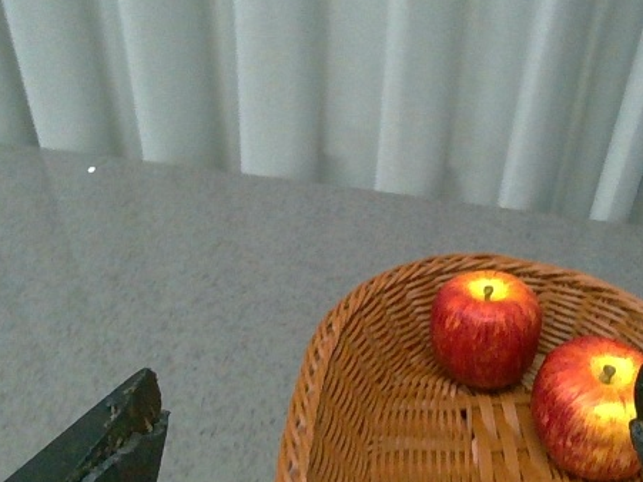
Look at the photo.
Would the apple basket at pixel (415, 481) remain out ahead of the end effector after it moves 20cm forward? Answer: no
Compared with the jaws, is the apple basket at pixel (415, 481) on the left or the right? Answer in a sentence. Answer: Pretty sure it's right.
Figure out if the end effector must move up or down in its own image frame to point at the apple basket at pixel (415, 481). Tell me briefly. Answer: Down, in the image.
